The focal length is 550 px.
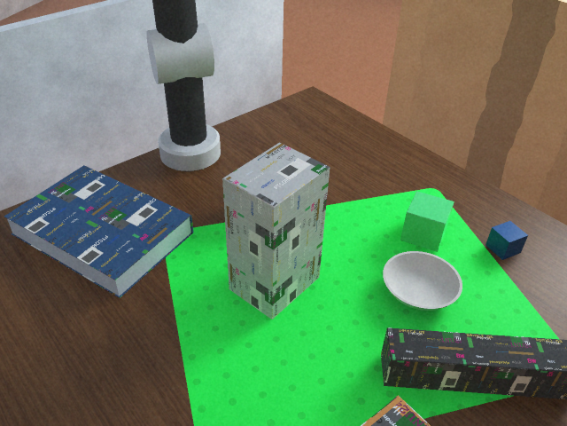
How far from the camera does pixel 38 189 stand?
88.3 cm

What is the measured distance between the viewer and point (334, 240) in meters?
0.715

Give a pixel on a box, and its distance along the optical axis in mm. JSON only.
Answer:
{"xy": [483, 363], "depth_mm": 525}

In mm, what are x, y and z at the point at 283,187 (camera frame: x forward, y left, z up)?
(531, 0, 24)

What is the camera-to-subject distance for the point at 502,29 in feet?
3.164

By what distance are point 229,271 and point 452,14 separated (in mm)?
697

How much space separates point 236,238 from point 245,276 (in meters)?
0.051

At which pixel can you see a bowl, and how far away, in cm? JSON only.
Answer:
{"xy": [422, 280], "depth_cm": 66.0}

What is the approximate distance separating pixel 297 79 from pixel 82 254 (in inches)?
75.12

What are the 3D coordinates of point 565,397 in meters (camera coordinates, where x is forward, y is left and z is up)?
(0.547, -0.274, -0.179)

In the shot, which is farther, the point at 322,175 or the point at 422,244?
the point at 422,244

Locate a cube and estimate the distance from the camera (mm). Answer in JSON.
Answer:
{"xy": [506, 240], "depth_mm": 680}

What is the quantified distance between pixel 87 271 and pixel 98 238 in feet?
0.140

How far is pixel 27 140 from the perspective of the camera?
2.716ft

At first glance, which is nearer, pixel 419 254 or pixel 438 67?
pixel 419 254

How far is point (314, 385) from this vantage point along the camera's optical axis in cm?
55.3

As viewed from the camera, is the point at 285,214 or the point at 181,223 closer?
the point at 285,214

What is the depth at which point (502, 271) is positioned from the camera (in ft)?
2.236

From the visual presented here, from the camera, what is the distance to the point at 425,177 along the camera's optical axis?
82.5 centimetres

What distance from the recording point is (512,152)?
1.049 metres

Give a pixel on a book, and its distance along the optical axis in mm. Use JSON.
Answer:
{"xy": [101, 228], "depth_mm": 675}
